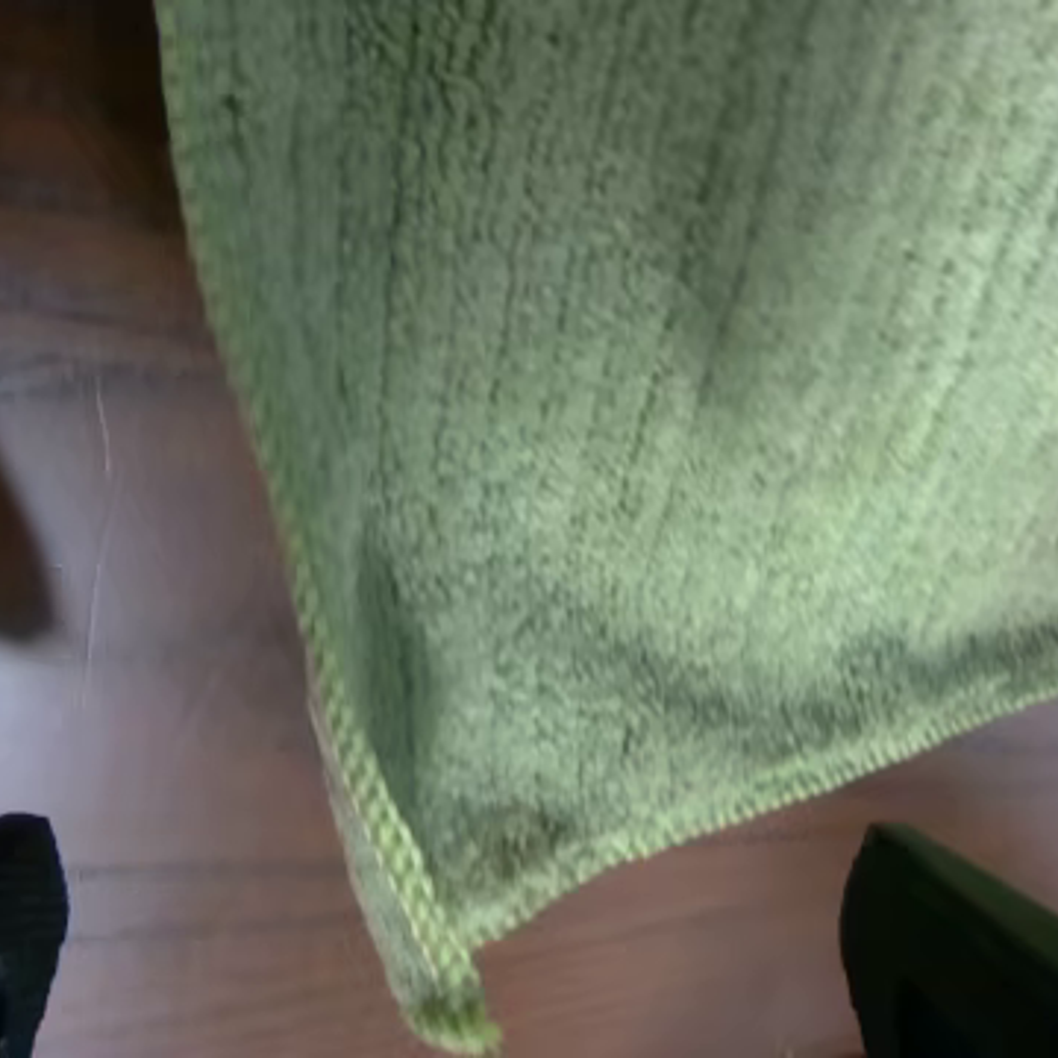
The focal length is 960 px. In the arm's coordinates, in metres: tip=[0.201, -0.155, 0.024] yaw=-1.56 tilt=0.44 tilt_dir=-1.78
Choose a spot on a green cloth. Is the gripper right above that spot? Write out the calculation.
Green cloth: pixel (800, 327)
Going straight down, the gripper lands at: (435, 867)
Gap right in the image ≈ 0.068 m
Gap up in the image ≈ 0.035 m
Image right, in the arm's axes = (cos(yaw), sin(yaw)) = (cos(-1.56), sin(-1.56)) = (0.011, -1.000)
Image up, in the arm's axes = (-sin(yaw), cos(yaw)) = (1.000, 0.011)
Move = gap right · image right + gap up · image up = 0.068 · (0.011, -1.000) + 0.035 · (1.000, 0.011) = (0.036, -0.068) m
Target = tip + move = (0.201, -0.155) + (0.036, -0.068) = (0.237, -0.223) m
Distance to move = √(0.036² + (-0.068)²) = 0.077 m
Lined up (within 0.02 m)? 0.077 ≥ 0.02, so no
